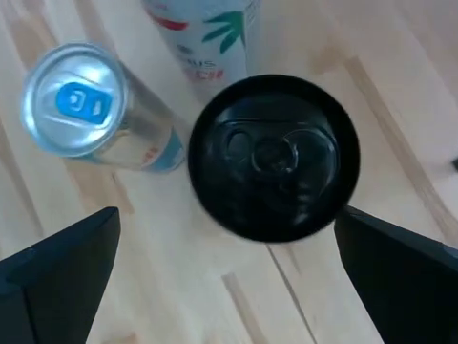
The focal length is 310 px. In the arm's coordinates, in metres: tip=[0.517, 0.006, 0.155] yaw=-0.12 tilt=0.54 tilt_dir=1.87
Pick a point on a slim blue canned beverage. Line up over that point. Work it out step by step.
Slim blue canned beverage: pixel (95, 118)
Where the gripper would land: (231, 221)
Offset right in the picture ≈ -0.059 m
Offset up in the picture ≈ 0.043 m
Picture right, in the arm's axes = (cos(yaw), sin(yaw)) = (cos(-0.12), sin(-0.12)) = (0.993, -0.120)
Picture up, in the arm's axes = (-sin(yaw), cos(yaw)) = (0.120, 0.993)
Move = offset right * picture right + offset up * picture up = -0.059 * (0.993, -0.120) + 0.043 * (0.120, 0.993) = (-0.053, 0.050) m
Target = tip + move = (0.517, 0.006) + (-0.053, 0.050) = (0.464, 0.056) m
Distance to move = sqrt((-0.053)^2 + 0.050^2) = 0.073 m
Lined up before the move (within 0.02 m)? 0.073 >= 0.02, so no
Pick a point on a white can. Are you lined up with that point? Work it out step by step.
White can: pixel (208, 28)
Where the gripper would land: (231, 221)
Offset right in the picture ≈ -0.009 m
Offset up in the picture ≈ 0.078 m
Picture right, in the arm's axes = (cos(yaw), sin(yaw)) = (cos(-0.12), sin(-0.12)) = (0.993, -0.120)
Picture up, in the arm's axes = (-sin(yaw), cos(yaw)) = (0.120, 0.993)
Move = offset right * picture right + offset up * picture up = -0.009 * (0.993, -0.120) + 0.078 * (0.120, 0.993) = (0.000, 0.079) m
Target = tip + move = (0.517, 0.006) + (0.000, 0.079) = (0.517, 0.085) m
Distance to move = sqrt(0.000^2 + 0.079^2) = 0.079 m
Lined up (within 0.02 m)? 0.079 >= 0.02, so no
